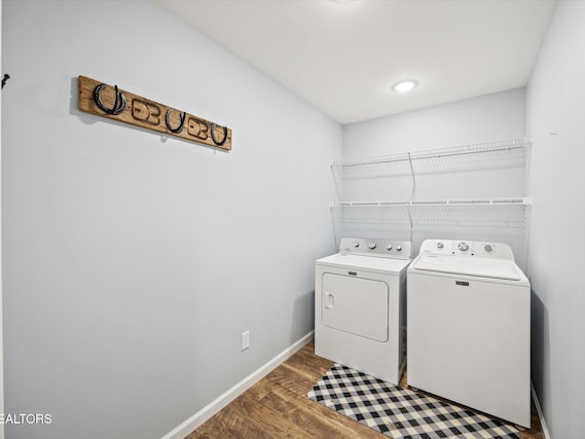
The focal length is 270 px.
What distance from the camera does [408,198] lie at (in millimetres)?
2804

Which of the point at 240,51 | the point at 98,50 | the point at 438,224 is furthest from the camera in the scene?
the point at 438,224

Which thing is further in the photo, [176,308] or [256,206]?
[256,206]

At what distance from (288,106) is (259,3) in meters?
0.97

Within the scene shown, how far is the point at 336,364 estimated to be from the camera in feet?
7.44

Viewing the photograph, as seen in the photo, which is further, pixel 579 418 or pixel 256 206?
pixel 256 206

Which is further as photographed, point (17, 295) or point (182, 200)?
point (182, 200)

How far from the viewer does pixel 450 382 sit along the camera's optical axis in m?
1.79

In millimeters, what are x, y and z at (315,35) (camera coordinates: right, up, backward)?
(133, 1100, -1612)

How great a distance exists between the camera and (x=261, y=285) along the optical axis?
205 cm

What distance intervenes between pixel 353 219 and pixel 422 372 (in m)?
1.64

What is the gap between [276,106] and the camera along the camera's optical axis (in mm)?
2181

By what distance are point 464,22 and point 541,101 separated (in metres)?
0.72

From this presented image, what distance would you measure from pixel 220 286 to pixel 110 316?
0.63 meters

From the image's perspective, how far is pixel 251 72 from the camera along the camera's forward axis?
1.94 metres

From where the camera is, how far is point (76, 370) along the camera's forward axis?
1099mm

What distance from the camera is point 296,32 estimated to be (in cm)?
159

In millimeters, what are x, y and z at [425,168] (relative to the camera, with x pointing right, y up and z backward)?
(1327, 516, -2726)

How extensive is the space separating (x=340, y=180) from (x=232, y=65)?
5.94 ft

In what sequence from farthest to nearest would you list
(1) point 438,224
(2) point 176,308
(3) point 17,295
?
(1) point 438,224, (2) point 176,308, (3) point 17,295

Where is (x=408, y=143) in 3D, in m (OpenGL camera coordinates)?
(1.19, 0.78, -2.79)

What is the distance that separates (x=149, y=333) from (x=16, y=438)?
522 mm

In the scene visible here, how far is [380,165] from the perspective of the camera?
2960 mm
